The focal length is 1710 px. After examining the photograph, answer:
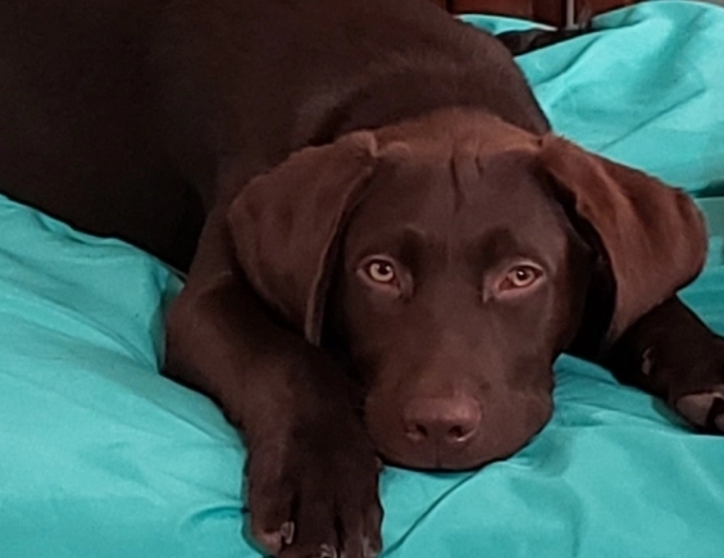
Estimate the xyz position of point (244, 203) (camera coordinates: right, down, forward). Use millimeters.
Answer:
(-113, -72, 1638)

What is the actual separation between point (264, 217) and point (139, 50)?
59 cm

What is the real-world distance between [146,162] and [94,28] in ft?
0.68

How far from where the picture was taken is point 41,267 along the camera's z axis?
197 centimetres

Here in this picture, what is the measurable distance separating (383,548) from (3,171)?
112 centimetres

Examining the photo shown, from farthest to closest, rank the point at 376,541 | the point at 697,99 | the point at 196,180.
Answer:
the point at 697,99, the point at 196,180, the point at 376,541

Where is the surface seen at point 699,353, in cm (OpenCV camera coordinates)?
(32, 7, 163)

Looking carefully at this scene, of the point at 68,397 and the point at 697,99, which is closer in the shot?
the point at 68,397

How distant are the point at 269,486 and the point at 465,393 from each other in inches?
7.4

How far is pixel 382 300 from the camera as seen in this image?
155 centimetres

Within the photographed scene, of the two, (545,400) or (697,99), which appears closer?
(545,400)

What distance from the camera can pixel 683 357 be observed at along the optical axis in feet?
5.36

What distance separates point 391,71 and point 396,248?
38 cm

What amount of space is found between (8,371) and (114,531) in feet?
0.88

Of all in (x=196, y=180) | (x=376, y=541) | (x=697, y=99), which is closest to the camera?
(x=376, y=541)

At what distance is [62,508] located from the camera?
4.50ft

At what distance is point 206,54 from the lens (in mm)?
2018

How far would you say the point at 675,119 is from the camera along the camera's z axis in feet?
8.02

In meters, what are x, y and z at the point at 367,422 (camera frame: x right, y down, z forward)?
(0.00, 0.12, 1.49)

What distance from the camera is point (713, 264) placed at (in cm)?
196

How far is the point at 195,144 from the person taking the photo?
2.01m

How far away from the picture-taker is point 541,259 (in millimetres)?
1552
